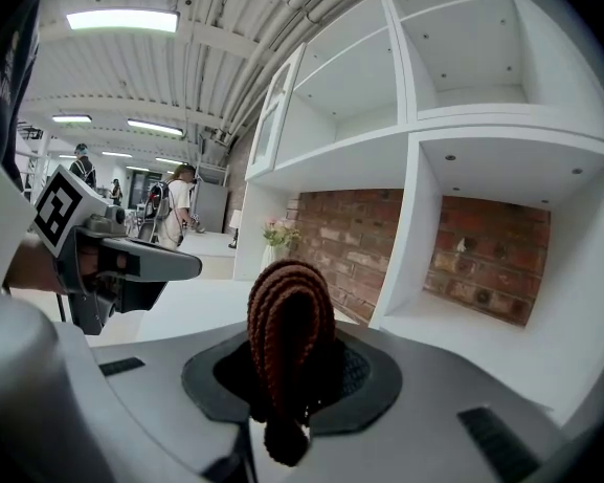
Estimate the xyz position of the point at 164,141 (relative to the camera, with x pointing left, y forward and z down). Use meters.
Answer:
(3.753, 3.052, -2.752)

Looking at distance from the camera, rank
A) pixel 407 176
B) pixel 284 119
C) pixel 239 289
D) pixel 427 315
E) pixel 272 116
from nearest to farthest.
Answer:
pixel 407 176 < pixel 427 315 < pixel 284 119 < pixel 272 116 < pixel 239 289

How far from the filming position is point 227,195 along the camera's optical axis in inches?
103.95

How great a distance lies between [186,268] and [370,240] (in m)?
0.53

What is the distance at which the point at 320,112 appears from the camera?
53.3 cm

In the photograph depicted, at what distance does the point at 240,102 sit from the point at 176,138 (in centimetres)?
274.8

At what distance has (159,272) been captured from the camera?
11.9 cm

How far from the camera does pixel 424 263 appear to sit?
0.27m

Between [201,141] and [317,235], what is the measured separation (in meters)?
4.19

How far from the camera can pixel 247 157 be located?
78.30 inches

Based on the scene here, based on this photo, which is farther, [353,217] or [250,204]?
[250,204]

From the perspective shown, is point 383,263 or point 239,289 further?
point 239,289

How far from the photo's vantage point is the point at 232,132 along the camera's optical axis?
2357 millimetres

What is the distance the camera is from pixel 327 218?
71.1 centimetres

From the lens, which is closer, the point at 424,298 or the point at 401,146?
the point at 401,146

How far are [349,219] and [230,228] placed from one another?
2050mm

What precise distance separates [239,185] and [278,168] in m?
1.93

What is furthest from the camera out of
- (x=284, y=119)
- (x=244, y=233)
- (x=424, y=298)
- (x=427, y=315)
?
(x=244, y=233)

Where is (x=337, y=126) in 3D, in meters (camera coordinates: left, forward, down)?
(-0.159, 0.595, -0.502)

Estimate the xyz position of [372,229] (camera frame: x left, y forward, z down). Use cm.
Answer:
(-24.5, 53.0, -4.0)

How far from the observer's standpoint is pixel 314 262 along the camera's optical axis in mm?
754

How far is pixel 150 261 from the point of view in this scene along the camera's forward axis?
111 millimetres

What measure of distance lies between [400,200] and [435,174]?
248mm
